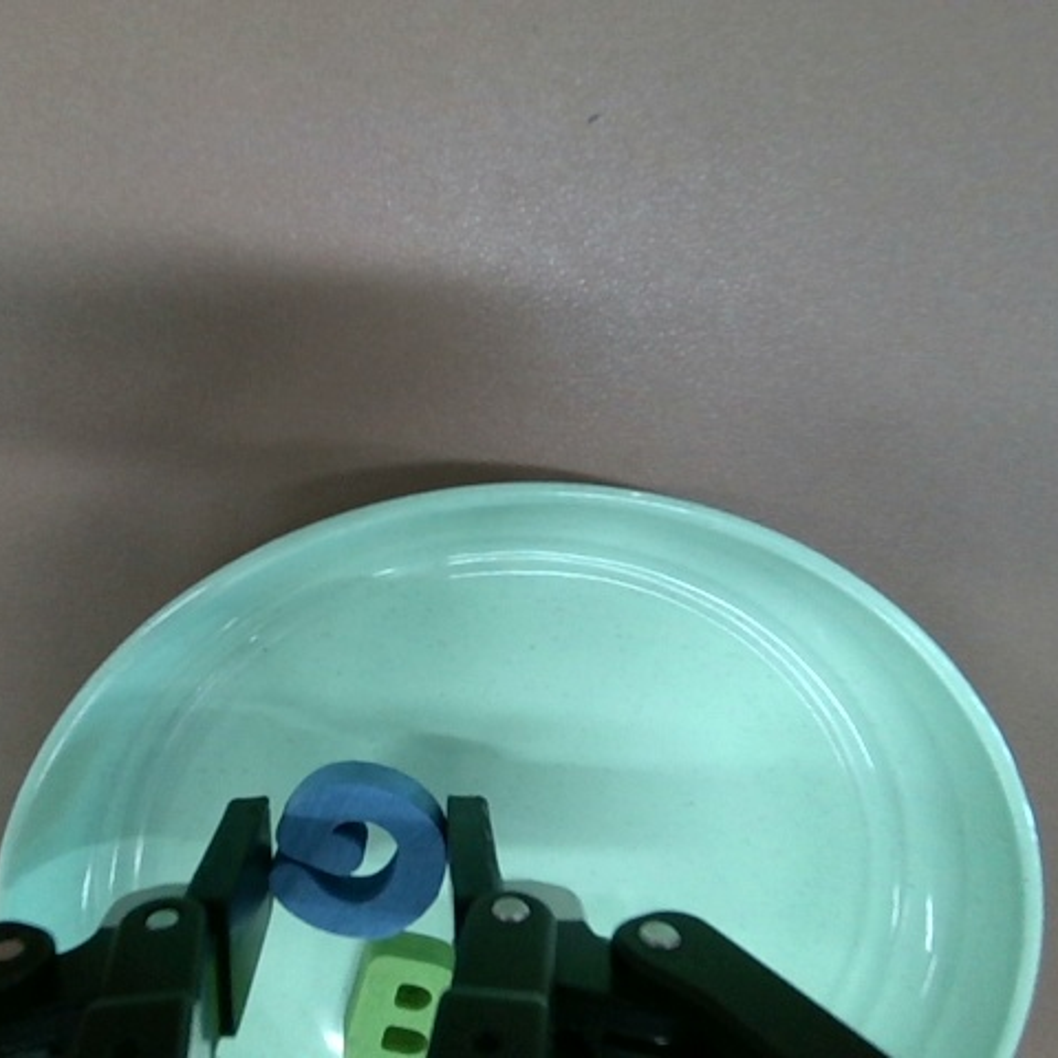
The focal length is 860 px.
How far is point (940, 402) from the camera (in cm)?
15.8
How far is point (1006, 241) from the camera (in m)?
0.151
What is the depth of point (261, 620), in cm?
15.8
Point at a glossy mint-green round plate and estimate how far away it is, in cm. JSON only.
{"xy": [699, 726], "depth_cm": 16.9}
